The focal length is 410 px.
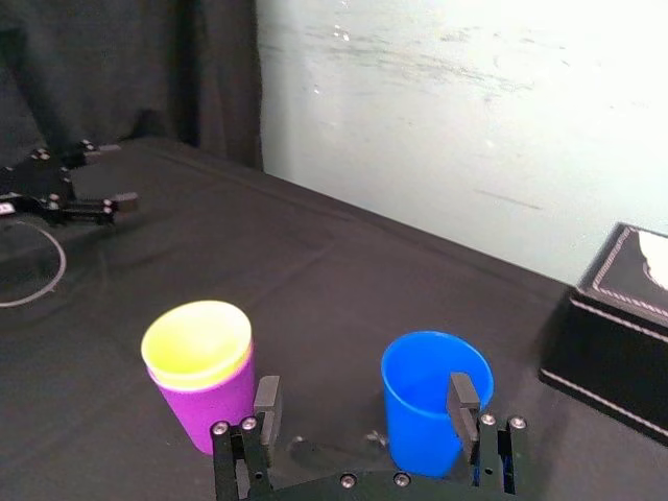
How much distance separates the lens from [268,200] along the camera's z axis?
1.991 feet

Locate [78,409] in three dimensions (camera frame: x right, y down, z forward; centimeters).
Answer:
(-20.0, 11.8, 31.4)

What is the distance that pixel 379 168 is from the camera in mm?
869

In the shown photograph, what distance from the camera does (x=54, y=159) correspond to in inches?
15.35

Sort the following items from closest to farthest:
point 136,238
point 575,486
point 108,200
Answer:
point 575,486 < point 108,200 < point 136,238

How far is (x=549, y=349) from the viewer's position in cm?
36.2

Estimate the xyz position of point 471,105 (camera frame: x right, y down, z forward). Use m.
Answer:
(0.222, -0.252, 0.681)

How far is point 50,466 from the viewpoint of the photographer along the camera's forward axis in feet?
0.910

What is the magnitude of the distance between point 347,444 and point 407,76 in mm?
649

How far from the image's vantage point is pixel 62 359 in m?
0.355

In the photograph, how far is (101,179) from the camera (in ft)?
2.212

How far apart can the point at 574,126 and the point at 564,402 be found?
1.459 ft

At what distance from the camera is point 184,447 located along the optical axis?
0.288 m

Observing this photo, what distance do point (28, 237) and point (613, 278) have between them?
63.9cm

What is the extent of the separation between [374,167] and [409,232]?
0.383m

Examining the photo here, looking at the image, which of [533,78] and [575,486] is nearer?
[575,486]

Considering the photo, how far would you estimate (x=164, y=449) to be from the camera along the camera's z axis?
11.28 inches

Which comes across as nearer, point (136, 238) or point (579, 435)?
point (579, 435)

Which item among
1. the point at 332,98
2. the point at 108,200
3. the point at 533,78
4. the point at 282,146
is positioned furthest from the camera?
the point at 282,146

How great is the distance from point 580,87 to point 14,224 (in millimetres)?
800

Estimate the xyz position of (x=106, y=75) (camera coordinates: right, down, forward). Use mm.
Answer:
(-430, -338, 758)

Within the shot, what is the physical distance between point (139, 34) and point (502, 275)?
2.490ft

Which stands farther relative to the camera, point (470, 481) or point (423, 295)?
point (423, 295)
